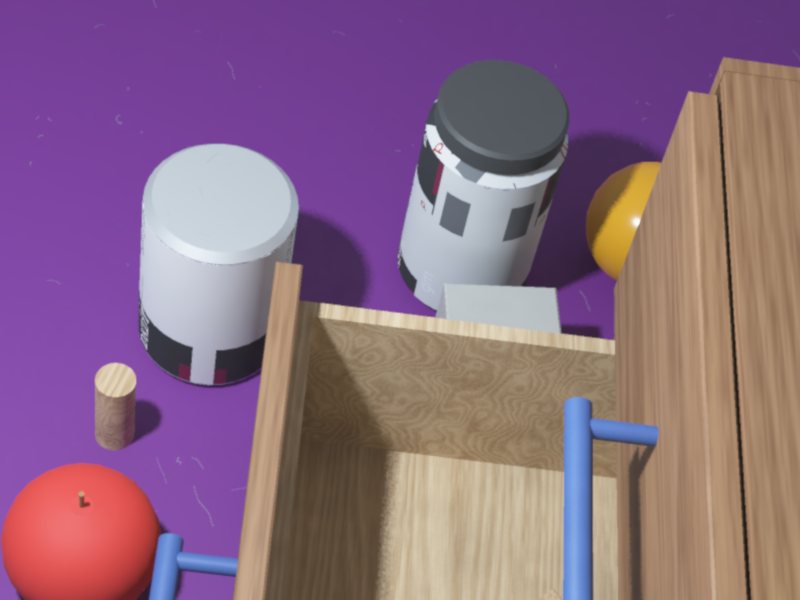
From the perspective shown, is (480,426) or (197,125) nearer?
(480,426)

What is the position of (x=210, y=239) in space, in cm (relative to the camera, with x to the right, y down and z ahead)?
(-8.9, -2.8, 87.4)

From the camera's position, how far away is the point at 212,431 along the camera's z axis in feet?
3.089

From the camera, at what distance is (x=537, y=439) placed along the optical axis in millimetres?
921

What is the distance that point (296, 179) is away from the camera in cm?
104.6

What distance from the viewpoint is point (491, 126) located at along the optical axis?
0.908m

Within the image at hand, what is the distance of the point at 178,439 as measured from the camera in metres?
0.936

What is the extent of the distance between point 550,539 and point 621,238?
171 mm

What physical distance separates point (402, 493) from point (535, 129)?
0.190m

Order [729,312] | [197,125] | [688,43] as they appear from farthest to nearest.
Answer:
[688,43]
[197,125]
[729,312]

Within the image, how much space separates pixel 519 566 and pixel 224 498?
5.83 inches

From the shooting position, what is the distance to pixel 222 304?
89.7 centimetres

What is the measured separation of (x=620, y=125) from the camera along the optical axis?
1.104 meters

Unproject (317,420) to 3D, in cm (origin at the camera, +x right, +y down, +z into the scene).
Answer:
(-4.0, 5.9, 91.8)

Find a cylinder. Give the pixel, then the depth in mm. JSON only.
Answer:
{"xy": [115, 406], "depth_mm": 896}

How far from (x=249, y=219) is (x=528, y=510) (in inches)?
7.90

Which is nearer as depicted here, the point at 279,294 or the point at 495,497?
the point at 279,294

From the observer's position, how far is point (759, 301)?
66.2 centimetres
